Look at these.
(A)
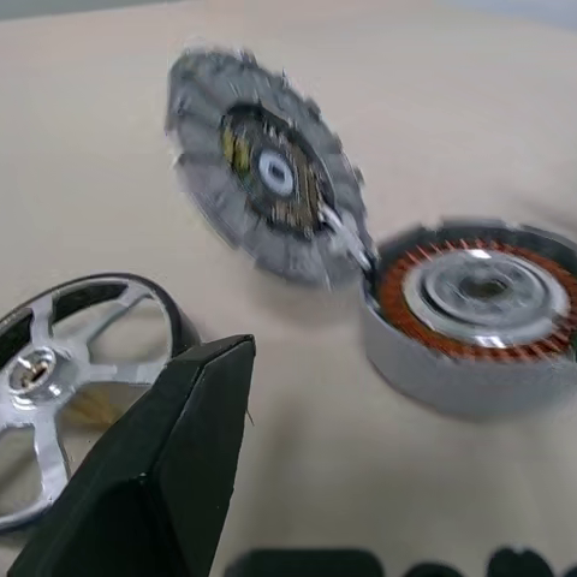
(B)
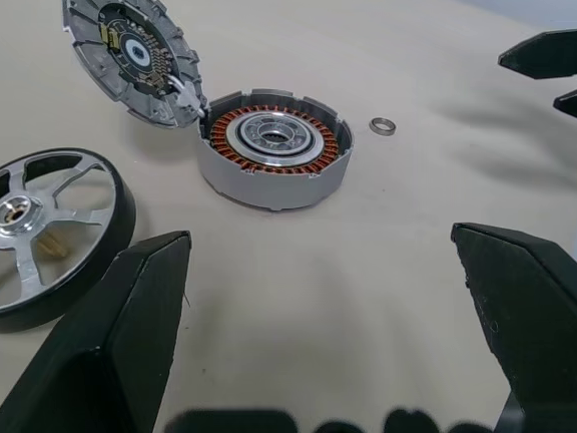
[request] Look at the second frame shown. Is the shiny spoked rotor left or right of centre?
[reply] left
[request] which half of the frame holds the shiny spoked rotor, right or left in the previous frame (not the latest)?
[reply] left
